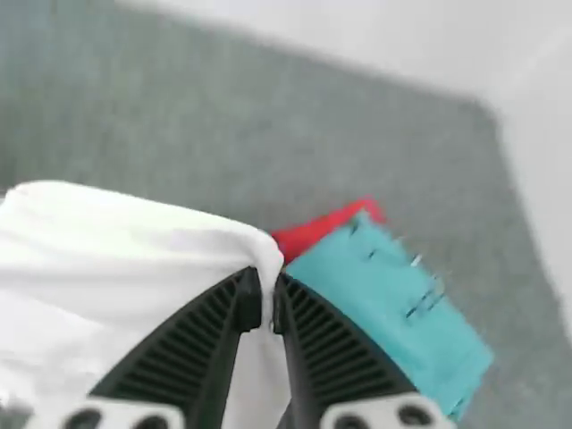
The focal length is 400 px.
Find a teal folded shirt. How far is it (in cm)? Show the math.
Pixel: (393, 296)
Edges: (322, 239), (480, 380)
Size in the image = sqrt((480 - 322)^2 + (380 - 239)^2) = 212 px
True size: about 16.9 cm
Depth = focal length * true size / size in the image = 400 * 16.9 / 212 = 31.9 cm
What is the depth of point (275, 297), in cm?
13.0
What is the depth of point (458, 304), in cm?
43.4
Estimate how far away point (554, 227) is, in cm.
50.4
